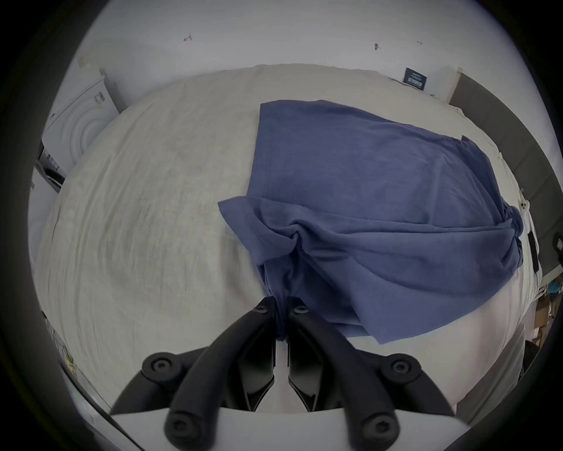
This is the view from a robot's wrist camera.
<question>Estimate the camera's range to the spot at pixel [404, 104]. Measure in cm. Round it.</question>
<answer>30 cm.</answer>
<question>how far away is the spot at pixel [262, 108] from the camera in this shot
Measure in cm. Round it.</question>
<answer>23 cm.</answer>
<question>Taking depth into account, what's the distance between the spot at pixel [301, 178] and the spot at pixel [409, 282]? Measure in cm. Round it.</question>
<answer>15 cm.</answer>
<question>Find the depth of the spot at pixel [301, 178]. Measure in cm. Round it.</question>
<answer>17 cm.</answer>
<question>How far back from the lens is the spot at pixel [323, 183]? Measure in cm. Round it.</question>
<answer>17 cm.</answer>
